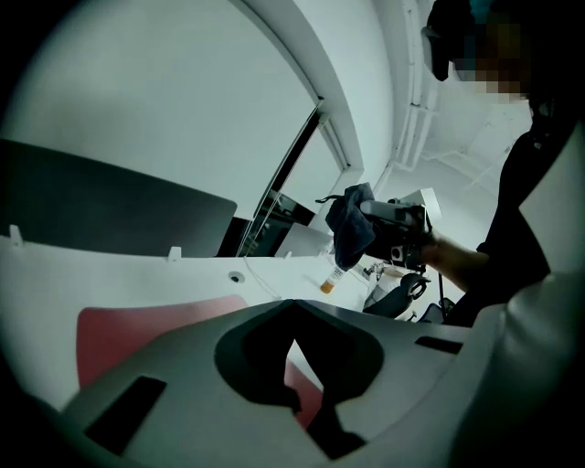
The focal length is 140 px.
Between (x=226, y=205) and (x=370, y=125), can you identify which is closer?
(x=226, y=205)

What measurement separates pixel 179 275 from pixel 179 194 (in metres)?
0.239

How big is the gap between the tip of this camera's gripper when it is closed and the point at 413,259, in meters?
0.215

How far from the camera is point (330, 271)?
1120mm

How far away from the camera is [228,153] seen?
49.5 cm

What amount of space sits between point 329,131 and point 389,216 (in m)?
1.023

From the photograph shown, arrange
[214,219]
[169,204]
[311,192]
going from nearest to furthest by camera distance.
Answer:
[169,204], [214,219], [311,192]

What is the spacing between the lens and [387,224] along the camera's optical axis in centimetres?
20.5

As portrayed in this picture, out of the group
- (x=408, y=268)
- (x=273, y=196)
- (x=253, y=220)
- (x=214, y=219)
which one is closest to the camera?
(x=408, y=268)

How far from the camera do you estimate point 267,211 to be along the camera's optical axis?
3.046 ft

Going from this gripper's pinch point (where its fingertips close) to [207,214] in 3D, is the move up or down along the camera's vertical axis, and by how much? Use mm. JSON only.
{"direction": "up", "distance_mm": 113}

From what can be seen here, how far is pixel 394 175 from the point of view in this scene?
219.4 cm

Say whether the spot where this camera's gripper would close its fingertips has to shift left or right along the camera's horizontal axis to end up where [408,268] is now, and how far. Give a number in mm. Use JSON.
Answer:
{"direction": "right", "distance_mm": 190}

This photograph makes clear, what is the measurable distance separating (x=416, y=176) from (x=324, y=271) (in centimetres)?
266.6

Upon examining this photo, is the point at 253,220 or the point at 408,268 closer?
the point at 408,268

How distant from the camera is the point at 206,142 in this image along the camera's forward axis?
16.20 inches

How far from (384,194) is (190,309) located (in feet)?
9.733

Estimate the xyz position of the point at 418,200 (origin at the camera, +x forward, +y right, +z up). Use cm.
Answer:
(19.2, 22.2, 5.8)

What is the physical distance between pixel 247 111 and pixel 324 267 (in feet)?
3.833

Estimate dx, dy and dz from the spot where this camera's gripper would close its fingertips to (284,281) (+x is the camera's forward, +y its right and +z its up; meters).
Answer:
(0.532, -0.045, -0.180)

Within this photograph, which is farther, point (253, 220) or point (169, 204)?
point (253, 220)

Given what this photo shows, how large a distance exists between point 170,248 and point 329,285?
0.742 meters

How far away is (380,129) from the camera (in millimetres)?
1110

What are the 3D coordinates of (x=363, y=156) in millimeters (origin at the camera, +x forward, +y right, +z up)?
(1092, 648, 704)

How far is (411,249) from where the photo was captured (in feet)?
0.627

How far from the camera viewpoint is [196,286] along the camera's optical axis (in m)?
0.348

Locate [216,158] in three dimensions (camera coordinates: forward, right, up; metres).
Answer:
(0.474, -0.305, 0.300)
